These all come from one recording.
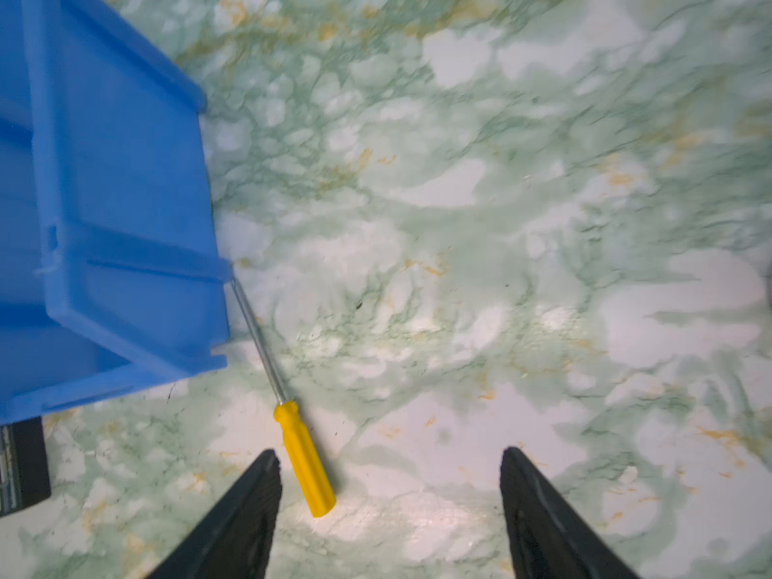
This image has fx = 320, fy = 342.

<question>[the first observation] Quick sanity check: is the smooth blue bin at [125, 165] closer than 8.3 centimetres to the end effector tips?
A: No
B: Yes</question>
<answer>A</answer>
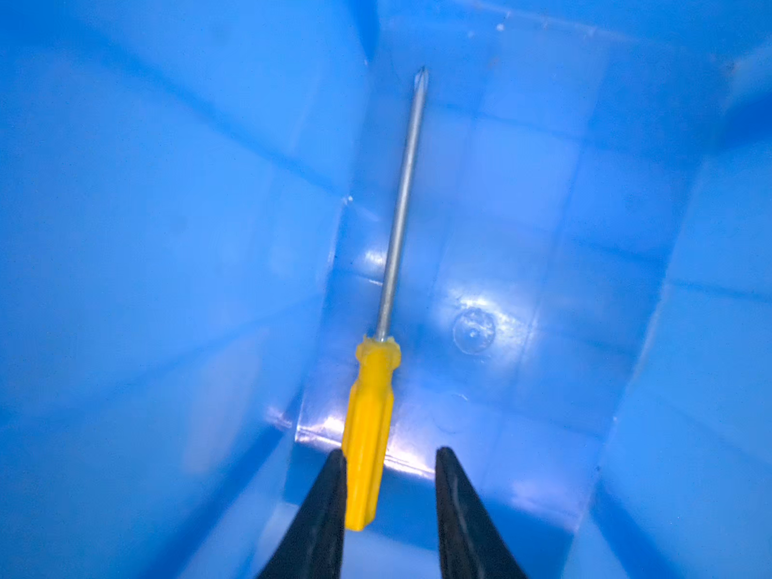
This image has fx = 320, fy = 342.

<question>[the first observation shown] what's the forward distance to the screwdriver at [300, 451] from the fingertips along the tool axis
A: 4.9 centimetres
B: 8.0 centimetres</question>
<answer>B</answer>
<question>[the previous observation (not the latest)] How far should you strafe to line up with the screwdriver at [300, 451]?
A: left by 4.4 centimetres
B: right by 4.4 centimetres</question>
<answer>A</answer>
